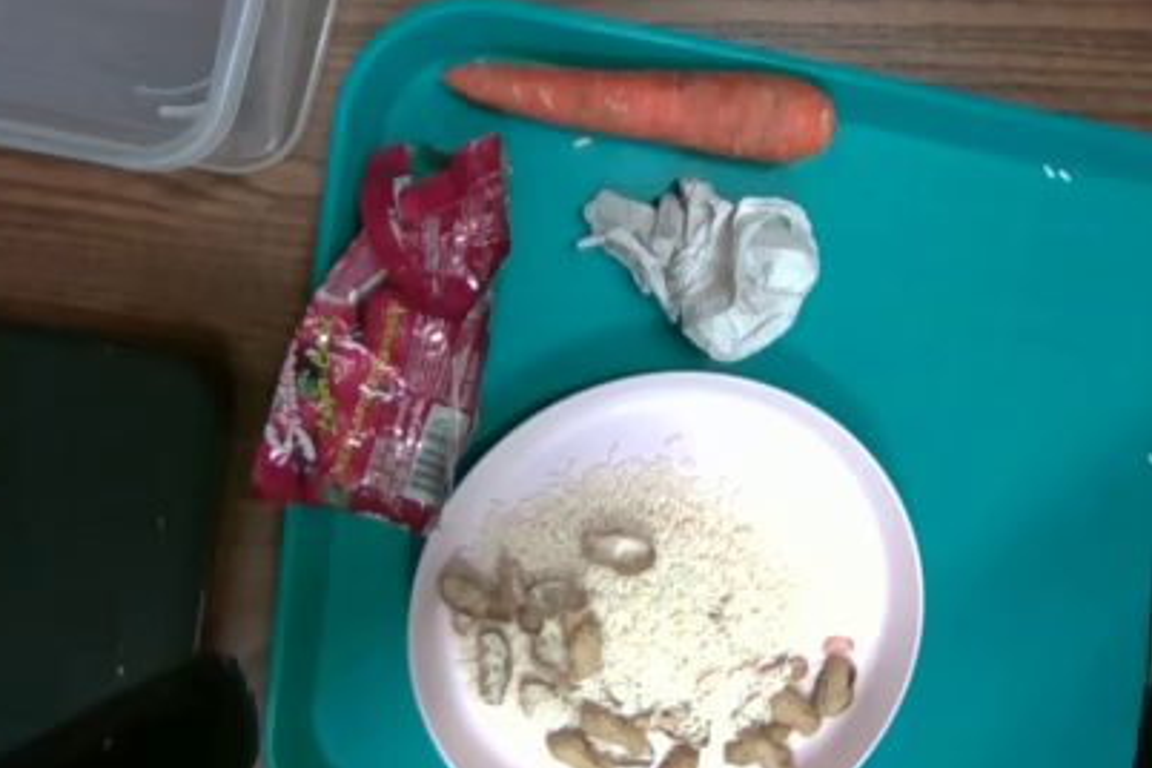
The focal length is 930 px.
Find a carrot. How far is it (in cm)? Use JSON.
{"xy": [749, 116], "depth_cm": 30.6}
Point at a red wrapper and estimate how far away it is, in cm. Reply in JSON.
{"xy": [368, 431], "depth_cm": 30.2}
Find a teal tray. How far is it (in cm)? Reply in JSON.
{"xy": [972, 345], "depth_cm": 36.1}
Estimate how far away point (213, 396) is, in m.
0.308
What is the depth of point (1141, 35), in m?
0.359
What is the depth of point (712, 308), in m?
0.308
